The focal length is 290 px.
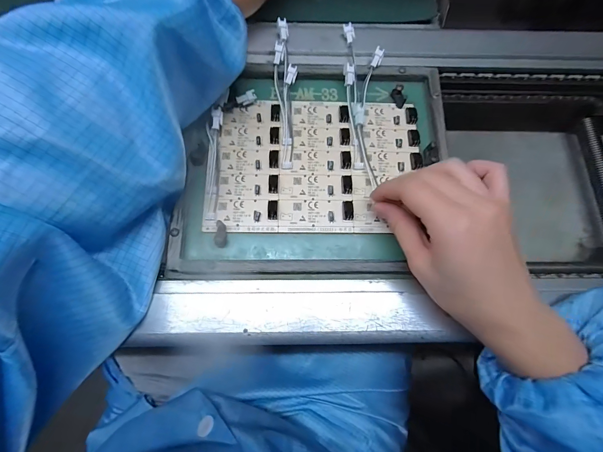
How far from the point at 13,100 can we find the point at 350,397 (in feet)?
1.413

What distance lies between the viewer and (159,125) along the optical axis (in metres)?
0.190

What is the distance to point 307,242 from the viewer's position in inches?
9.92

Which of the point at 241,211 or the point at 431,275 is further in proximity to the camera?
the point at 241,211

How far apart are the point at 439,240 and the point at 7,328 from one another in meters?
0.233

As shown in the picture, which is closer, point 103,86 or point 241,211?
point 103,86

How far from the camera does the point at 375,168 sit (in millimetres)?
271

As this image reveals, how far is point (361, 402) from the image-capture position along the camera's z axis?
1.266ft

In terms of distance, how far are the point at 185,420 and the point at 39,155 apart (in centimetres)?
30.5

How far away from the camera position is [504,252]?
0.184 m

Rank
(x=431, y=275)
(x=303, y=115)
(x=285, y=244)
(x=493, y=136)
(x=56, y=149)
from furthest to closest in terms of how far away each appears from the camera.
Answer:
(x=493, y=136)
(x=303, y=115)
(x=285, y=244)
(x=431, y=275)
(x=56, y=149)

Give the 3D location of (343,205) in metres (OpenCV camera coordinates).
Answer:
(0.037, -0.018, 0.258)

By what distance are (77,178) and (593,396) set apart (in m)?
0.319

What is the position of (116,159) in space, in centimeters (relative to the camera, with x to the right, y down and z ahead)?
(-11.4, -4.1, 18.0)

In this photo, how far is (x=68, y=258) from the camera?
0.175 metres

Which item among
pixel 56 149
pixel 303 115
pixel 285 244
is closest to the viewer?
pixel 56 149

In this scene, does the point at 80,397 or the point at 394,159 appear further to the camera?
the point at 80,397

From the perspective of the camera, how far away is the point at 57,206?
0.168m

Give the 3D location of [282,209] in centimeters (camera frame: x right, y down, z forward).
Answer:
(-1.7, -1.5, 25.8)

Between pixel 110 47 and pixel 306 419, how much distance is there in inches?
16.40

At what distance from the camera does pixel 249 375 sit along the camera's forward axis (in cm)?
40.1

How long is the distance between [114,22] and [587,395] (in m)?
0.336

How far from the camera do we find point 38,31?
163mm
